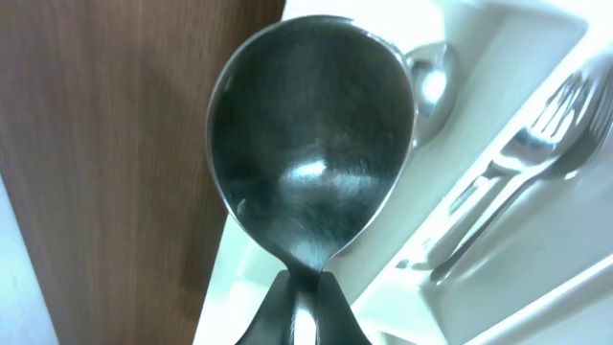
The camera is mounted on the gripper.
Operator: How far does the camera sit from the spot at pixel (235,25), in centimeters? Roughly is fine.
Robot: It's about 19 centimeters away.
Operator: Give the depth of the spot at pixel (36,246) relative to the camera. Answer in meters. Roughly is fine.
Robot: 0.39 meters or so.
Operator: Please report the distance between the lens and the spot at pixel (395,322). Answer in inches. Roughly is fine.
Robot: Somewhere near 11 inches.
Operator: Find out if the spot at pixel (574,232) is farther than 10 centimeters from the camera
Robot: Yes.
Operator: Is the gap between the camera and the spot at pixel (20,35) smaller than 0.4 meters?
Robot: Yes.
